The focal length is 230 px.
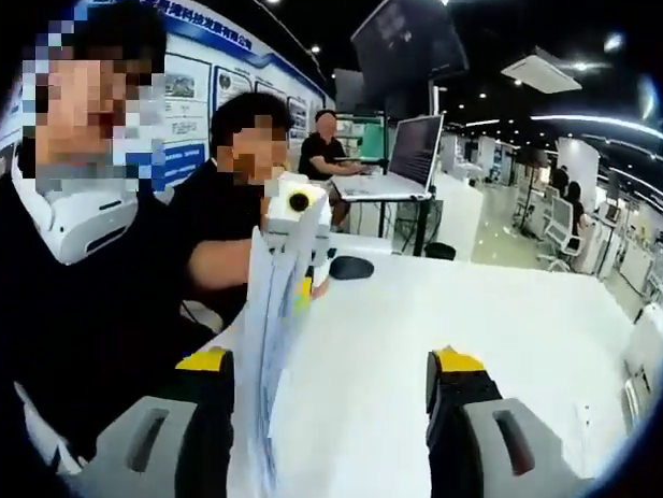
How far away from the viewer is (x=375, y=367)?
28.1 cm

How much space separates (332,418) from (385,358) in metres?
0.120

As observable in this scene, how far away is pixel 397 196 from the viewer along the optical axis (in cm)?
59.9

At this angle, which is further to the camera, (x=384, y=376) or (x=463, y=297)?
(x=463, y=297)

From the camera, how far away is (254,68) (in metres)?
1.890

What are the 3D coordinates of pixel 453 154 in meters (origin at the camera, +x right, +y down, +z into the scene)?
(1.884, -1.460, 2.899)

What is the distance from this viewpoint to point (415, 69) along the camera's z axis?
1.596 feet

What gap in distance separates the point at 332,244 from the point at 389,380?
418 mm

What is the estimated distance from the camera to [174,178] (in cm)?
132.2

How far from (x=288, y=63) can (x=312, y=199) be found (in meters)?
3.760

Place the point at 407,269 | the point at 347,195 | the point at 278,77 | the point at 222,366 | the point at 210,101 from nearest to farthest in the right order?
the point at 222,366, the point at 407,269, the point at 347,195, the point at 210,101, the point at 278,77

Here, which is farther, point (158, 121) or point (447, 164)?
point (447, 164)

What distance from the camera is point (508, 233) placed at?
3017 millimetres

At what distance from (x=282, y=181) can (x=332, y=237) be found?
0.416 metres

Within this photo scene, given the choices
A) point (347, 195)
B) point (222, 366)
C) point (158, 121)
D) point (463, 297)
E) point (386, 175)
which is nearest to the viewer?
point (222, 366)

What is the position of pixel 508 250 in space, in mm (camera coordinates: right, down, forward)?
(2494, 6, 2470)

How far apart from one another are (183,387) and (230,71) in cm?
250.6

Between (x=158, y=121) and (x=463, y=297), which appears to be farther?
(x=158, y=121)

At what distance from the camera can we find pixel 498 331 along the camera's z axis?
1.030 feet

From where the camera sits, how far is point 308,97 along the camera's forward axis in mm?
3766

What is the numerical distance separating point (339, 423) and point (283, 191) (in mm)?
281

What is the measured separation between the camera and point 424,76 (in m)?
0.471

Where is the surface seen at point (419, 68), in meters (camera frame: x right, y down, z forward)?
(0.259, -0.530, 0.468)
